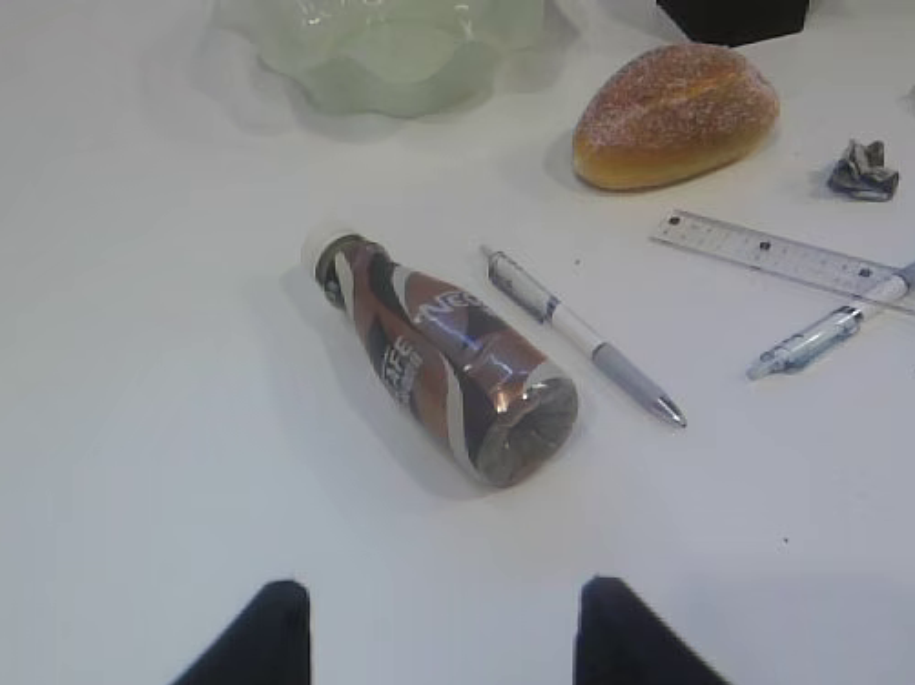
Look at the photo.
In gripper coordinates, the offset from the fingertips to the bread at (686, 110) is 129 mm to the right, 49 mm up and 389 mm forward.
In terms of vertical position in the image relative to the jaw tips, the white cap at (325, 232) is further up.
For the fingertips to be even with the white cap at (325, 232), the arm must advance 352 mm.
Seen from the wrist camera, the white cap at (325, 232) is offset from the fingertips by 55 mm to the left.
